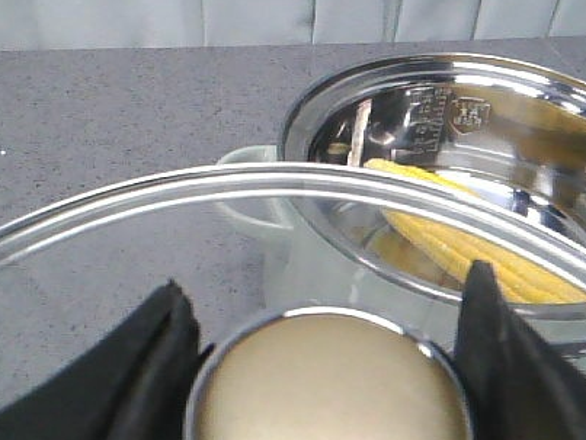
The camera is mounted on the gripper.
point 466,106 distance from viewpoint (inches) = 19.1
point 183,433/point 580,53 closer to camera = point 183,433
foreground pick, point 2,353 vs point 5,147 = point 2,353
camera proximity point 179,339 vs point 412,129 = point 179,339
